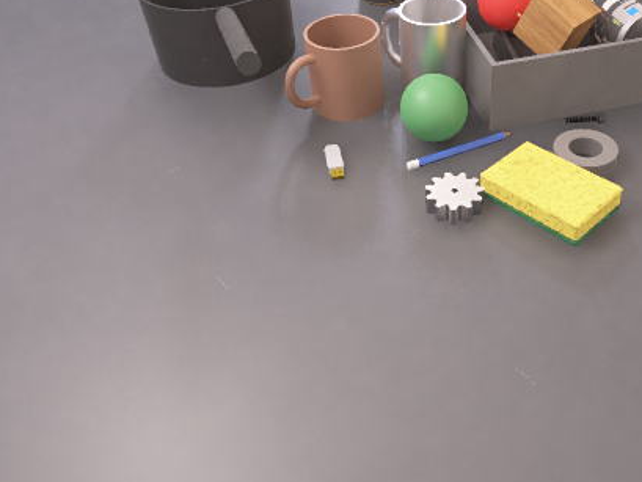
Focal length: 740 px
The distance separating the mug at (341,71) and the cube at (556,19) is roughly 22cm.
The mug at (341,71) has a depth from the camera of 73cm.
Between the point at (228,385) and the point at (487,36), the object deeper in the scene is the point at (487,36).
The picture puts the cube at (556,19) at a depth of 71cm.
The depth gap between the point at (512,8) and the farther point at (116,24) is 22cm.
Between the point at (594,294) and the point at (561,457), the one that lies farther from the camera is the point at (594,294).
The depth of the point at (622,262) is 58cm.
